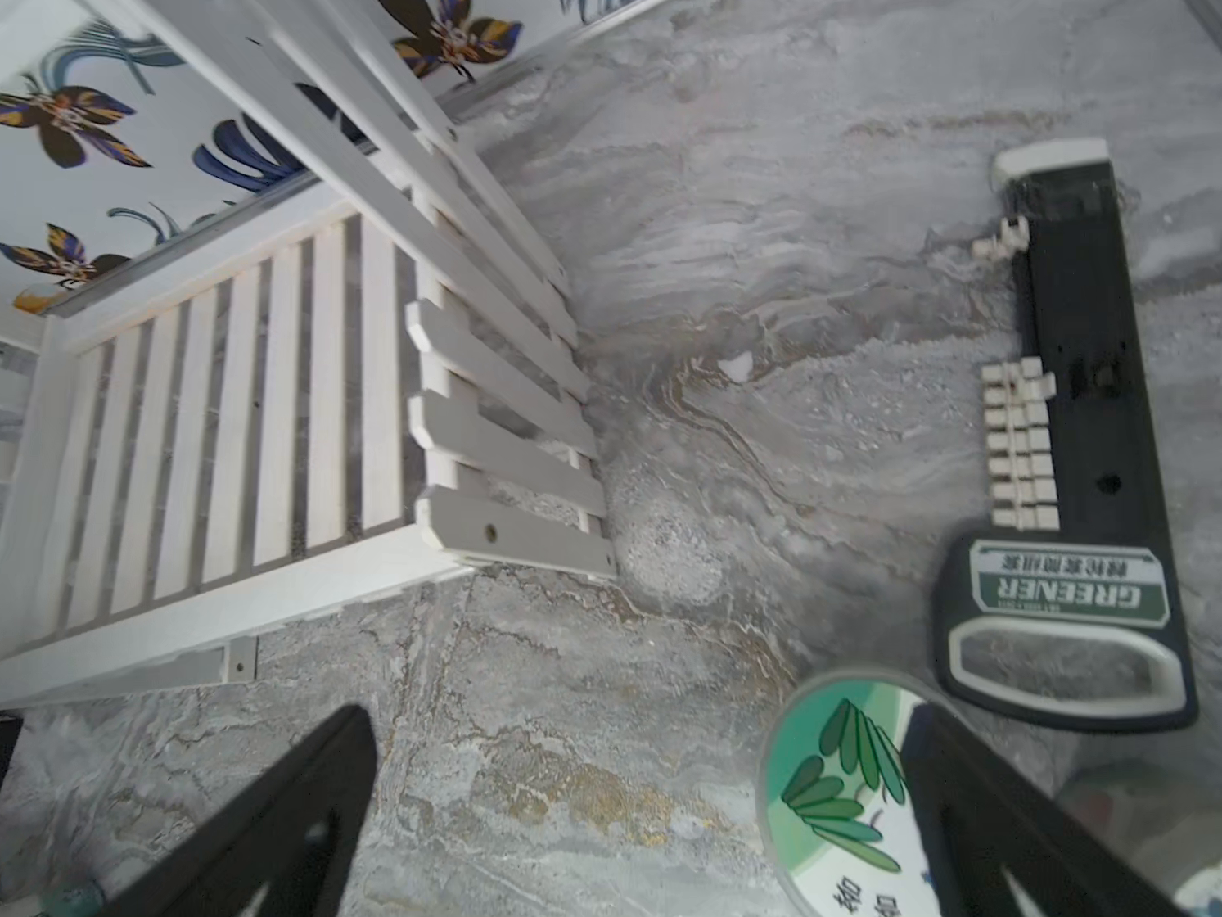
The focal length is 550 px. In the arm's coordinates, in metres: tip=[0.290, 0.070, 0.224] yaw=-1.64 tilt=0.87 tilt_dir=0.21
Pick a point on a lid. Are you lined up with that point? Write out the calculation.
Lid: pixel (836, 819)
Where the gripper would land, going straight down: (776, 679)
Gap right in the image ≈ 0.027 m
Gap up in the image ≈ -0.037 m
Image right, in the arm's axes = (cos(yaw), sin(yaw)) = (cos(-1.64), sin(-1.64)) = (-0.069, -0.998)
Image up, in the arm's axes = (-sin(yaw), cos(yaw)) = (0.998, -0.069)
Move = gap right · image right + gap up · image up = 0.027 · (-0.069, -0.998) + (-0.037) · (0.998, -0.069) = (-0.039, -0.024) m
Target = tip + move = (0.290, 0.070) + (-0.039, -0.024) = (0.251, 0.046) m
Length of the move = √((-0.039)² + (-0.024)²) = 0.046 m
Lined up (within 0.02 m)? 0.046 ≥ 0.02, so no
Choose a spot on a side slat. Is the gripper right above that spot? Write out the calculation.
Side slat: pixel (225, 509)
Where the gripper would land, going straight down: (776, 679)
Gap right in the image ≈ -0.235 m
Gap up in the image ≈ 0.069 m
Image right, in the arm's axes = (cos(yaw), sin(yaw)) = (cos(-1.64), sin(-1.64)) = (-0.069, -0.998)
Image up, in the arm's axes = (-sin(yaw), cos(yaw)) = (0.998, -0.069)
Move = gap right · image right + gap up · image up = -0.235 · (-0.069, -0.998) + 0.069 · (0.998, -0.069) = (0.085, 0.230) m
Target = tip + move = (0.290, 0.070) + (0.085, 0.230) = (0.375, 0.300) m
Length of the move = √(0.085² + 0.230²) = 0.245 m
Lined up (within 0.02 m)? 0.245 ≥ 0.02, so no
